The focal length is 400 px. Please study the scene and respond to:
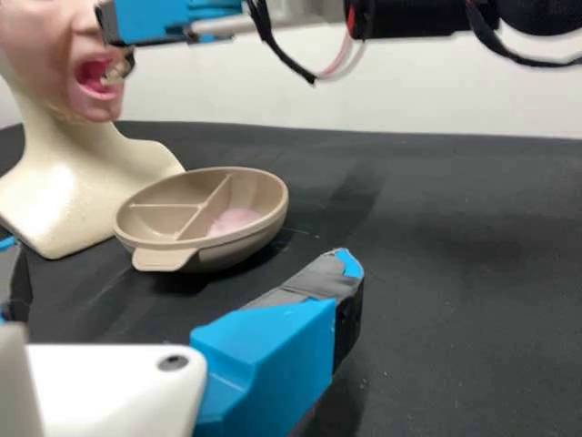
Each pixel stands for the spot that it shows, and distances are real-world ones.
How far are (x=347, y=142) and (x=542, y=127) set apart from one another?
28.7 centimetres

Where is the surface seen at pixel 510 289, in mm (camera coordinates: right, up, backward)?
(177, -57, -323)

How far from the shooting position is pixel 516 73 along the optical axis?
0.584 meters

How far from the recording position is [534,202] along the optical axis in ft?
1.406

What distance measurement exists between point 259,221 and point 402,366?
0.549 feet

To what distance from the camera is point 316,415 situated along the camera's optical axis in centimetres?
25.0

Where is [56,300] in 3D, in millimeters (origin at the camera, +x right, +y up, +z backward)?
(-218, -76, -373)

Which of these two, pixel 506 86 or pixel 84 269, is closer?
pixel 84 269

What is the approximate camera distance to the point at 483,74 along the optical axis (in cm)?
60.6

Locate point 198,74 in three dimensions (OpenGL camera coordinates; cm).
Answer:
(-19.4, 30.4, -83.8)

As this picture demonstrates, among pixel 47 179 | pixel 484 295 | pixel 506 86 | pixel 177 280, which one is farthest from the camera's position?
pixel 506 86

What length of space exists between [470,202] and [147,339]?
13.97 inches

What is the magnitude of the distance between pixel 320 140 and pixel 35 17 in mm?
428

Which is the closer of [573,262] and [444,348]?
[444,348]

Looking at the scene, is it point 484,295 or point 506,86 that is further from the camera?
point 506,86

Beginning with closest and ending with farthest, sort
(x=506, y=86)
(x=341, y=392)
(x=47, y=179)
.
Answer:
(x=341, y=392) → (x=47, y=179) → (x=506, y=86)

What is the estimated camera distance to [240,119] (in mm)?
836

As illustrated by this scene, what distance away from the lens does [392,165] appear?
0.552 m

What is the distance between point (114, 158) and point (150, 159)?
0.169 feet

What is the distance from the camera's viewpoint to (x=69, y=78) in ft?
1.232

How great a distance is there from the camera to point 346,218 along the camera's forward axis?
0.444 m

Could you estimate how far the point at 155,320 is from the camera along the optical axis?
33.7 cm

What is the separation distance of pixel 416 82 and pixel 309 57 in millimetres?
198
